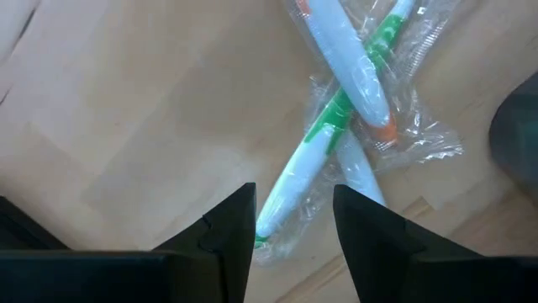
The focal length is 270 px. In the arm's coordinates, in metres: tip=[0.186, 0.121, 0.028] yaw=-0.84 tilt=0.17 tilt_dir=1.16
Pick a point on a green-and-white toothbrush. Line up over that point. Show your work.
Green-and-white toothbrush: pixel (313, 151)
Spot straight below the gripper: (295, 189)
Offset right in the image ≈ 0.007 m
Offset up in the image ≈ 0.018 m
Image right, in the arm's axes = (cos(yaw), sin(yaw)) = (cos(-0.84), sin(-0.84)) = (0.667, -0.745)
Image up, in the arm's axes = (-sin(yaw), cos(yaw)) = (0.745, 0.667)
Move = offset right × image right + offset up × image up = 0.007 × (0.667, -0.745) + 0.018 × (0.745, 0.667) = (0.018, 0.007) m
New position = tip + move = (0.186, 0.121) + (0.018, 0.007) = (0.204, 0.128) m
Length of the move = √(0.018² + 0.007²) = 0.019 m
Lined up already (within 0.02 m)? 0.019 < 0.02, so yes
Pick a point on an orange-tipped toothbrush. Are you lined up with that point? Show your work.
Orange-tipped toothbrush: pixel (353, 71)
Spot straight below the gripper: (295, 189)
Offset right in the image ≈ 0.021 m
Offset up in the image ≈ 0.051 m
Image right, in the arm's axes = (cos(yaw), sin(yaw)) = (cos(-0.84), sin(-0.84)) = (0.667, -0.745)
Image up, in the arm's axes = (-sin(yaw), cos(yaw)) = (0.745, 0.667)
Move = offset right × image right + offset up × image up = 0.021 × (0.667, -0.745) + 0.051 × (0.745, 0.667) = (0.052, 0.018) m
New position = tip + move = (0.186, 0.121) + (0.052, 0.018) = (0.238, 0.139) m
Length of the move = √(0.052² + 0.018²) = 0.055 m
Lined up (within 0.02 m)? 0.055 ≥ 0.02, so no
